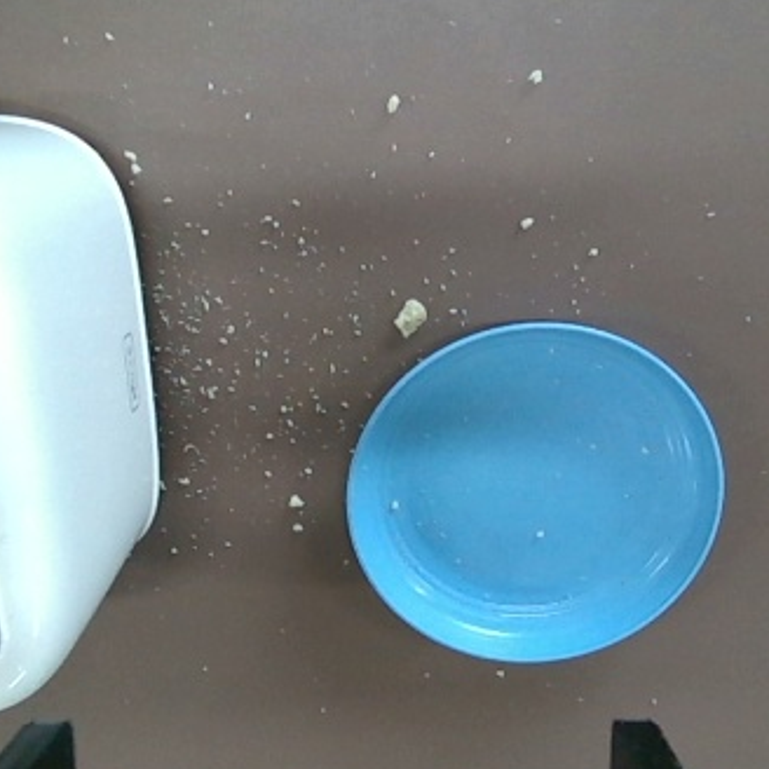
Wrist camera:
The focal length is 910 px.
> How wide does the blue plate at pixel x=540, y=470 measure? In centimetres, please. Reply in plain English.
The blue plate at pixel x=540, y=470 measures 19.8 centimeters across.
